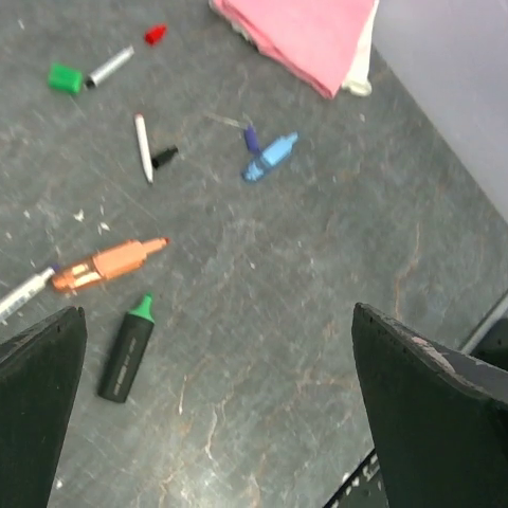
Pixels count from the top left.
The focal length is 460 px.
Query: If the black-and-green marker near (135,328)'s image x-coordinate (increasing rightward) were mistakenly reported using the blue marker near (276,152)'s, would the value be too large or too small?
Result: too large
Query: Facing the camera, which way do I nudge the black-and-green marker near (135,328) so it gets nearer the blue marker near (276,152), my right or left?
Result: left
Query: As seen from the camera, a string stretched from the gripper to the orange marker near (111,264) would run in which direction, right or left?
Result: left
